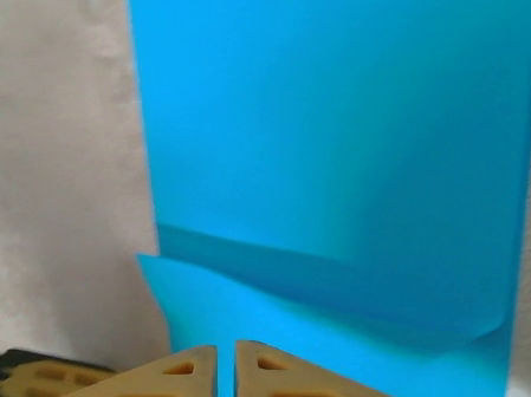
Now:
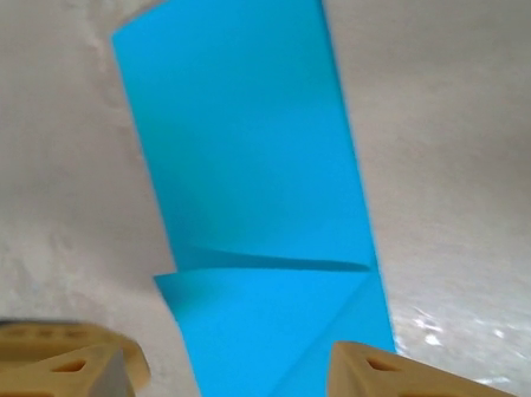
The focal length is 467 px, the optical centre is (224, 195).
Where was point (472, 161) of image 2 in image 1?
out of view
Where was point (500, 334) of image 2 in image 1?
out of view
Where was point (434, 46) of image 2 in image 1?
out of view
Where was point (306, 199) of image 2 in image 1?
[393, 218]
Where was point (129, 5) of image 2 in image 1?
out of view
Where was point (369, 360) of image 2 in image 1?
on the gripper
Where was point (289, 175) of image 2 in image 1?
[370, 176]
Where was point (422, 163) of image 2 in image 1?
out of view
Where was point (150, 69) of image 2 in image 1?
out of view
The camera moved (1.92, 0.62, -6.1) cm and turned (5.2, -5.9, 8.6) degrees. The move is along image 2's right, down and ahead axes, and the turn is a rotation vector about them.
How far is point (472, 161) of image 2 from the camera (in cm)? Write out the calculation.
In image 1: out of view, so can't triangulate
Depth ≈ 11.6 cm
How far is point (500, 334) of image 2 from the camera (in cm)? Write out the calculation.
In image 1: out of view, so can't triangulate
Depth ≈ 12.2 cm
